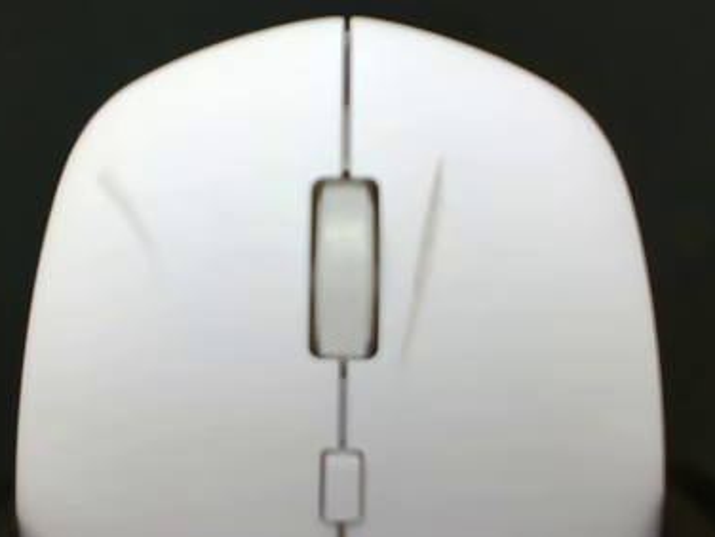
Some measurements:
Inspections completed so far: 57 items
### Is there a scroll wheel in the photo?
Yes, there is.

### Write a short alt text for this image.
A white computer mouse with a few marks on its shell, seen from above against a dark background.

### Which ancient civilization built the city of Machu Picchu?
The Inca

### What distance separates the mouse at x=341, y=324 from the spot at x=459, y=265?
Approximately 1.2cm

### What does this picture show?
It shows a close view of a white computer mouse with a grey scroll wheel, a small button below it and a dark streak on each side of the wheel.

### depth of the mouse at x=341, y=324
Approximately 10.3cm

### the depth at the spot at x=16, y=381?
Approximately 12.8cm

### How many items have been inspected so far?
So far, 57 items have been inspected.

